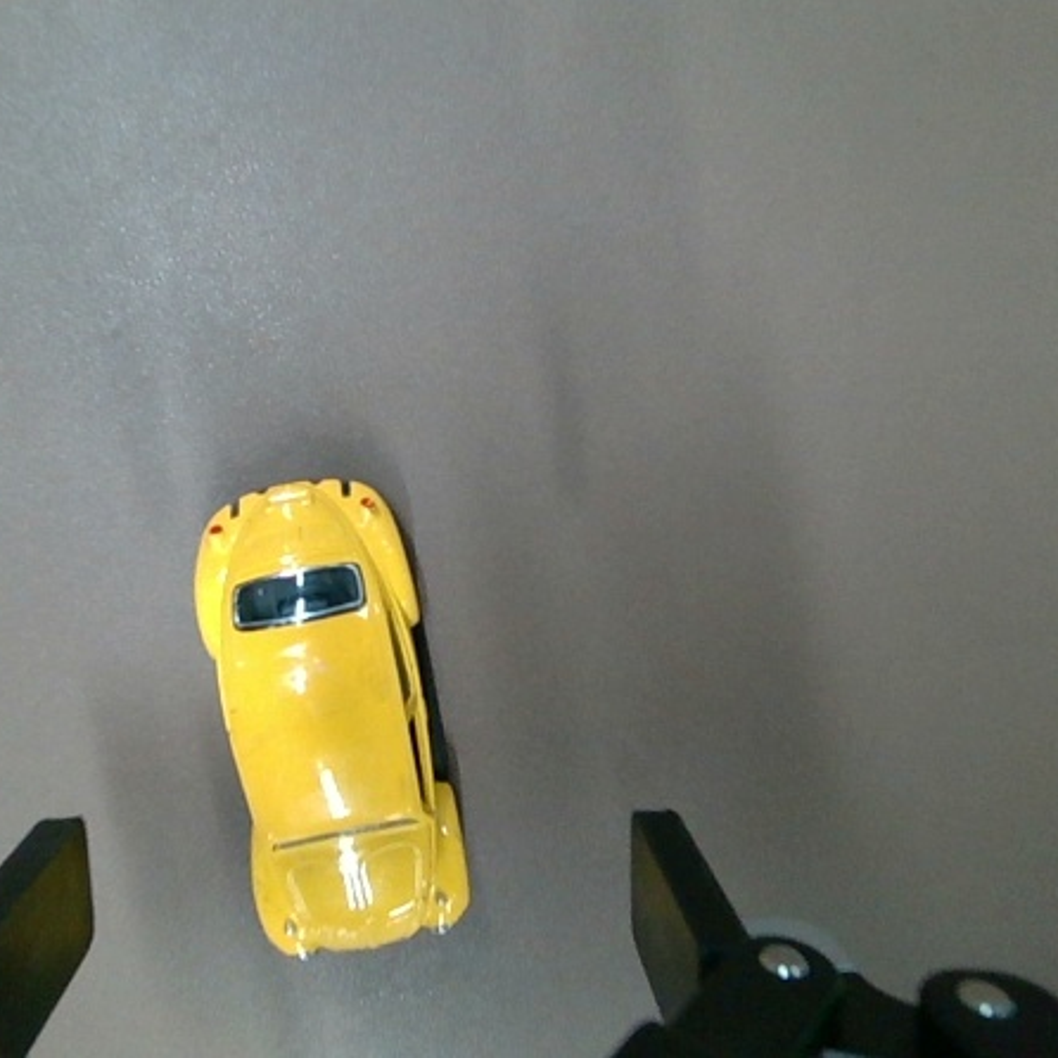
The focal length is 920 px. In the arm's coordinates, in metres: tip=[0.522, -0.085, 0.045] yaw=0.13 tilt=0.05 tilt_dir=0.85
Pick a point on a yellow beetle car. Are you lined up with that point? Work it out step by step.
Yellow beetle car: pixel (307, 601)
Spot straight below the gripper: (367, 774)
Gap right in the picture ≈ -0.013 m
Gap up in the picture ≈ 0.035 m
Picture right, in the arm's axes = (cos(yaw), sin(yaw)) = (cos(0.13), sin(0.13)) = (0.992, 0.130)
Picture up, in the arm's axes = (-sin(yaw), cos(yaw)) = (-0.130, 0.992)
Move = gap right · picture right + gap up · picture up = -0.013 · (0.992, 0.130) + 0.035 · (-0.130, 0.992) = (-0.017, 0.033) m
Target = tip + move = (0.522, -0.085) + (-0.017, 0.033) = (0.505, -0.052) m
Length of the move = √((-0.017)² + 0.033²) = 0.037 m
Lined up (within 0.02 m)? 0.037 ≥ 0.02, so no
